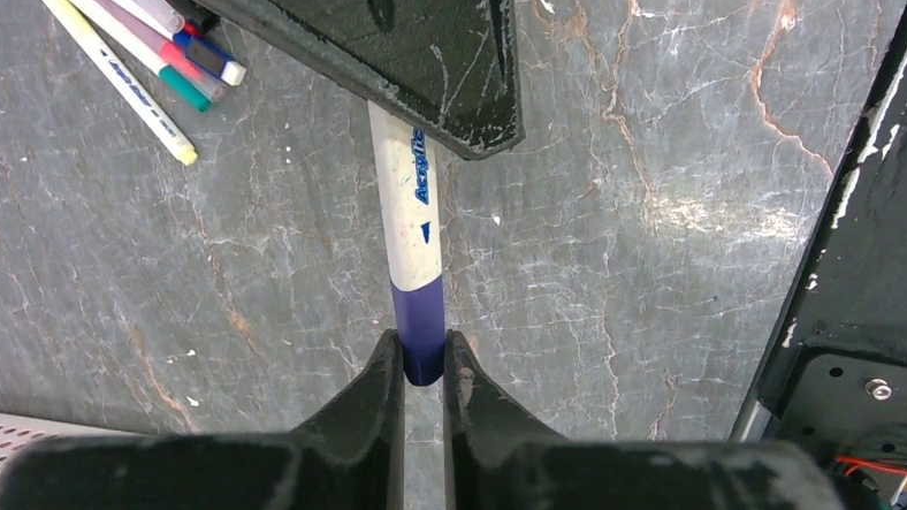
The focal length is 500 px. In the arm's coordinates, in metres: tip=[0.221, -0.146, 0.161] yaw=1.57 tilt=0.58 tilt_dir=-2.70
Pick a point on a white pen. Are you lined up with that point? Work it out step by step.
White pen: pixel (77, 25)
Going straight down, the gripper lands at: (497, 216)
Gap right in the image: about -0.253 m
Gap up in the image: about 0.106 m
Image right, in the arm's axes = (cos(yaw), sin(yaw)) = (cos(1.57), sin(1.57)) = (0.001, 1.000)
Image up, in the arm's axes = (-sin(yaw), cos(yaw)) = (-1.000, 0.001)
Move = gap right * image right + gap up * image up = -0.253 * (0.001, 1.000) + 0.106 * (-1.000, 0.001) = (-0.106, -0.253) m
Goal = tip + move = (0.221, -0.146) + (-0.106, -0.253) = (0.115, -0.399) m
Distance to move = sqrt((-0.106)^2 + (-0.253)^2) = 0.274 m
Lined up (within 0.02 m)? 0.274 >= 0.02, so no
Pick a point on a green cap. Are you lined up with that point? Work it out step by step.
Green cap: pixel (168, 73)
Going straight down, the gripper lands at: (497, 216)
Gap right in the image: about -0.194 m
Gap up in the image: about 0.079 m
Image right, in the arm's axes = (cos(yaw), sin(yaw)) = (cos(1.57), sin(1.57)) = (0.001, 1.000)
Image up, in the arm's axes = (-sin(yaw), cos(yaw)) = (-1.000, 0.001)
Move = gap right * image right + gap up * image up = -0.194 * (0.001, 1.000) + 0.079 * (-1.000, 0.001) = (-0.079, -0.194) m
Goal = tip + move = (0.221, -0.146) + (-0.079, -0.194) = (0.142, -0.340) m
Distance to move = sqrt((-0.079)^2 + (-0.194)^2) = 0.209 m
Lined up (within 0.02 m)? 0.209 >= 0.02, so no
